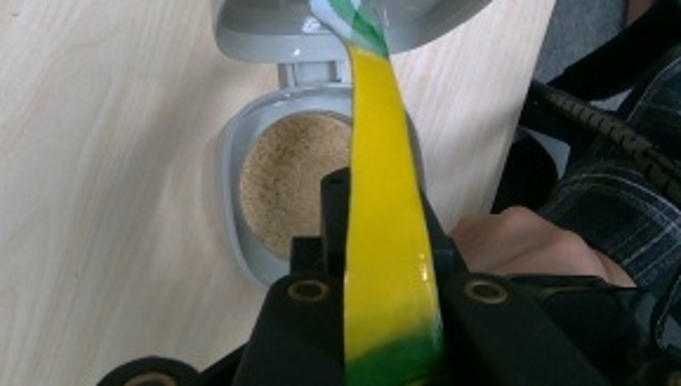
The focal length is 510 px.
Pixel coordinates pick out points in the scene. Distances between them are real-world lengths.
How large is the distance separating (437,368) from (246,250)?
108 millimetres

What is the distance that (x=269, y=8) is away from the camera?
0.467ft

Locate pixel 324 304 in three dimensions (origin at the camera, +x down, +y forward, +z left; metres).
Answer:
(0.016, 0.074, 0.002)

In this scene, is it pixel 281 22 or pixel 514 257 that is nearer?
pixel 281 22

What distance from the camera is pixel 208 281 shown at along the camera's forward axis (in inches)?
10.57

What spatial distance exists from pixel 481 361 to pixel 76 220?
0.24 m

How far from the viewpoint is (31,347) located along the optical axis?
24.4cm

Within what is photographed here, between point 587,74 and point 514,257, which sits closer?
point 514,257

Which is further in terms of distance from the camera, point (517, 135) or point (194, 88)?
point (517, 135)

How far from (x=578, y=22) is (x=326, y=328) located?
1.25 meters

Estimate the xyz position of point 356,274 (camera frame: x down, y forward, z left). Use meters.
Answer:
(0.012, 0.075, -0.002)

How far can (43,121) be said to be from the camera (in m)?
0.24

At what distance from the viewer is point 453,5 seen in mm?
145

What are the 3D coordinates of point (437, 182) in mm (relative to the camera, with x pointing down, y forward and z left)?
(-6, 307, -57)

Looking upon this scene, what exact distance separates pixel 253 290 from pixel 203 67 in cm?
12.2

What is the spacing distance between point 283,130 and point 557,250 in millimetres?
117

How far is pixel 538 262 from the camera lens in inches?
7.96

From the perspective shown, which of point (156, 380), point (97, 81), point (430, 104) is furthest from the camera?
point (430, 104)

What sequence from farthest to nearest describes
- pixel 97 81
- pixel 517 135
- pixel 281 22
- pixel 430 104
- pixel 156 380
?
pixel 517 135, pixel 430 104, pixel 97 81, pixel 281 22, pixel 156 380

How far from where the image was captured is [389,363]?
69mm

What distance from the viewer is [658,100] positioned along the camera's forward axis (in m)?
0.29

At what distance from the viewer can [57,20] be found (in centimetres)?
24.5

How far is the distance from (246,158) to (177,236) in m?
0.10
